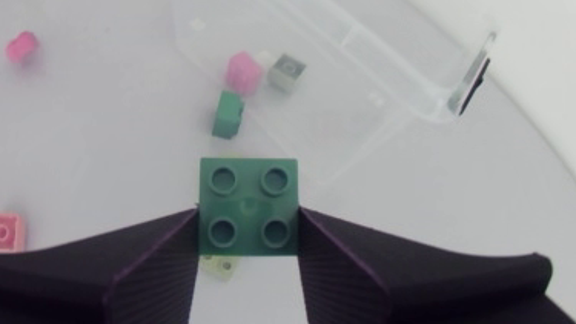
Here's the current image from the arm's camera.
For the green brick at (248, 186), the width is 1.2 in.
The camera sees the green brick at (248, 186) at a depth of 4.1 in.
